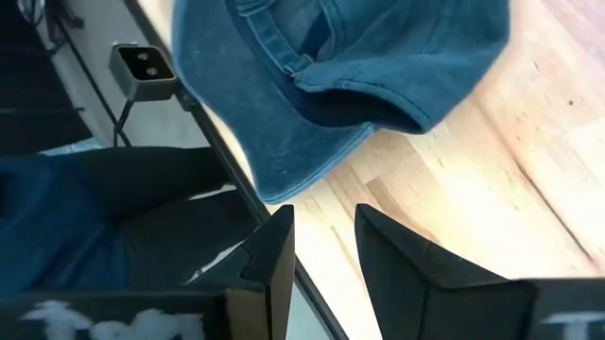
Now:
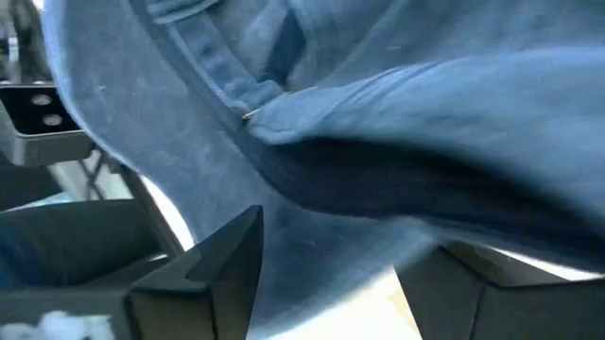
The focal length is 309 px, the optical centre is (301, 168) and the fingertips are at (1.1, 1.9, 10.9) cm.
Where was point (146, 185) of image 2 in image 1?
[212, 119]
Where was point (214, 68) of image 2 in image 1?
[270, 44]
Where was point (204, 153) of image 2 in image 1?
[258, 97]
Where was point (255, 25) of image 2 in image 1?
[298, 17]
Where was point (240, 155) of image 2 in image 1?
[283, 98]
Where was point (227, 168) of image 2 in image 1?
[274, 107]
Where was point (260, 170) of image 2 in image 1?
[296, 107]
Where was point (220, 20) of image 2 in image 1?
[275, 12]
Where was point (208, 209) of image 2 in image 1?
[259, 134]
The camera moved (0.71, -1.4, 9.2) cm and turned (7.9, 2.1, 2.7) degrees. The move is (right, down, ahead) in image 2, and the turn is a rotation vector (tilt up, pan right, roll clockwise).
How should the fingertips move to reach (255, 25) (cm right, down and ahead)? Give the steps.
In image 1: (298, 17)
Lens distortion: small
With the camera's turn undone = (298, 17) rotated by (-7.9, -2.1, -2.7) degrees = (281, 67)
Shift in y = 67 − 25 = 42 px
Pixels from centre = 67 − 168 = -101 px
Depth = (focal length × move down − pixels from centre × move ahead) ÷ shift = (309 × (-1.4) − (-101) × 9.2) ÷ 42 = (-432.6 − (-929.2)) ÷ 42 = 496.6 ÷ 42 = 11.8 cm
Right of the camera = (x − centre x) × depth ÷ focal length = (255 − 301) × 11.8 ÷ 309 = -1.8 cm
Down from the camera = (y − centre y) × depth ÷ focal length = (25 − 168) × 11.8 ÷ 309 = -5.5 cm
Offset = (right, down, depth) − fingertips = (-1.8, -5.5, 11.8) − (1.1, 1.9, 10.9) = (-2.9, -7.4, 0.9) cm
Would closing now pinch that exact spot? no
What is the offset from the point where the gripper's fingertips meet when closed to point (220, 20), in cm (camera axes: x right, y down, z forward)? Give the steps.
In image 1: (275, 12)
Lens distortion: small
With the camera's turn undone = (275, 12) rotated by (-7.9, -2.1, -2.7) degrees = (259, 63)
Shift in y = 63 − 20 = 43 px
Pixels from centre = 63 − 168 = -105 px
Depth = (focal length × move down − pixels from centre × move ahead) ÷ shift = (309 × (-1.4) − (-105) × 9.2) ÷ 43 = (-432.6 − (-966)) ÷ 43 = 533.4 ÷ 43 = 12.4 cm
Right of the camera = (x − centre x) × depth ÷ focal length = (220 − 301) × 12.4 ÷ 309 = -3.3 cm
Down from the camera = (y − centre y) × depth ÷ focal length = (20 − 168) × 12.4 ÷ 309 = -5.9 cm
Offset = (right, down, depth) − fingertips = (-3.3, -5.9, 12.4) − (1.1, 1.9, 10.9) = (-4.4, -7.8, 1.5) cm
Would closing now pinch that exact spot? no
